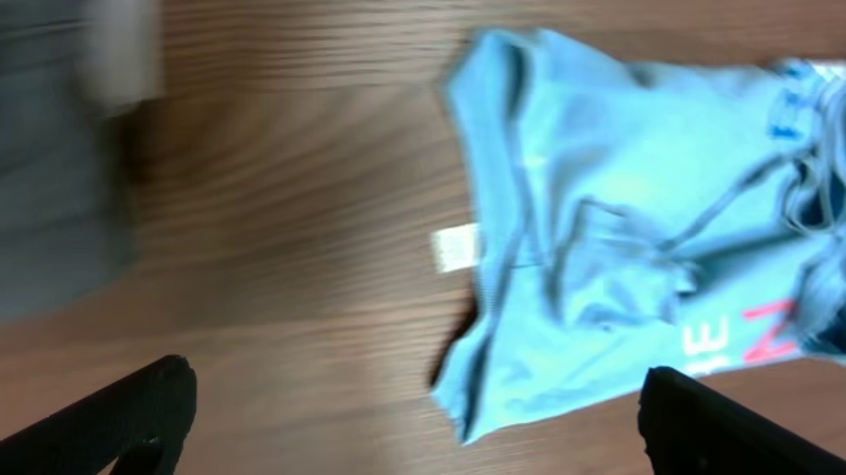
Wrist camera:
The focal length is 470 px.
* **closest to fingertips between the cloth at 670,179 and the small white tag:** The small white tag
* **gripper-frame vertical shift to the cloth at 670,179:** 1.0 inches down
